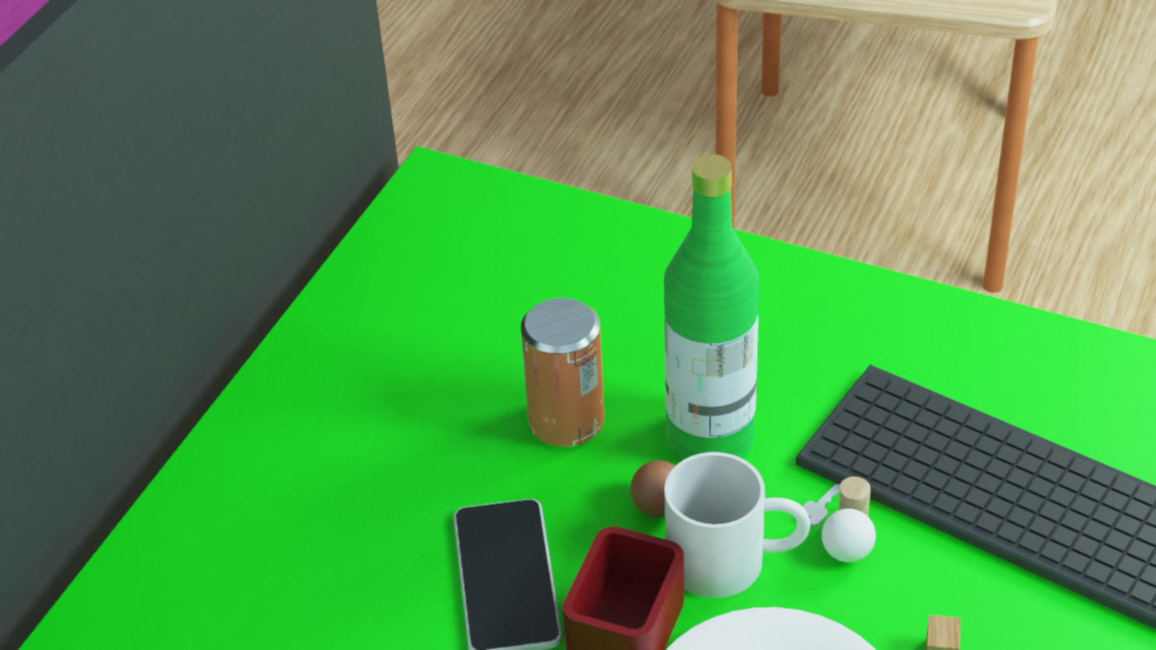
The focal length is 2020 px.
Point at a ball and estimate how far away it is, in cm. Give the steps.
Location: (651, 487)
Edges: (645, 514), (655, 461)
Size in the image = sqrt((655 - 645)^2 + (514 - 461)^2) = 54 px
Actual size ≈ 4.4 cm
Distance = focal length * actual size / size in the image = 2020 * 4.4 / 54 = 164.6 cm
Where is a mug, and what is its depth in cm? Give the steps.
Location: (720, 501)
Edges: (675, 467), (761, 569)
Size in the image = sqrt((761 - 675)^2 + (569 - 467)^2) = 133 px
Actual size ≈ 10.7 cm
Distance = focal length * actual size / size in the image = 2020 * 10.7 / 133 = 162.5 cm
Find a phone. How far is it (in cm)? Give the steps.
Location: (506, 576)
Edges: (461, 583), (551, 572)
Size in the image = sqrt((551 - 461)^2 + (583 - 572)^2) = 91 px
Actual size ≈ 7.3 cm
Distance = focal length * actual size / size in the image = 2020 * 7.3 / 91 = 162.0 cm
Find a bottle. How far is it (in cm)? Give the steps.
Location: (711, 326)
Edges: (664, 307), (757, 307)
Size in the image = 757 - 664 = 93 px
Actual size ≈ 7.4 cm
Distance = focal length * actual size / size in the image = 2020 * 7.4 / 93 = 160.7 cm
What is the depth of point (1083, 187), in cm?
295.2
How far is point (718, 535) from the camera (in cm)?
155.7
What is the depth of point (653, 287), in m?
1.874
